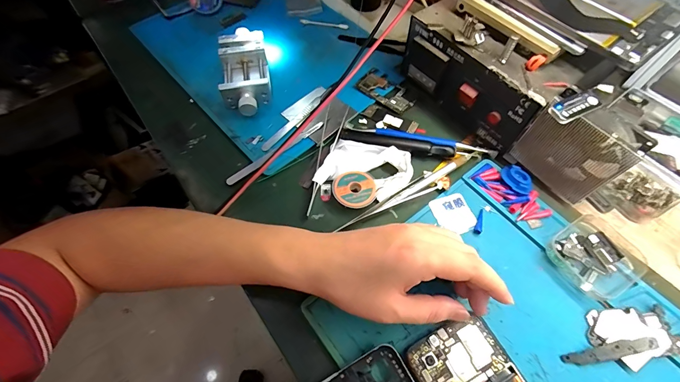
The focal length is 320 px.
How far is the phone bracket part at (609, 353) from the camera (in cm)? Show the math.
Endpoints: (564, 362), (656, 341)
True span: about 7.4 cm
Span in pixels = sqrt((656 - 564)^2 + (362 - 341)^2) = 94 px
Depth = focal length * true span / span in pixels = 320 * 7.4 / 94 = 25.2 cm
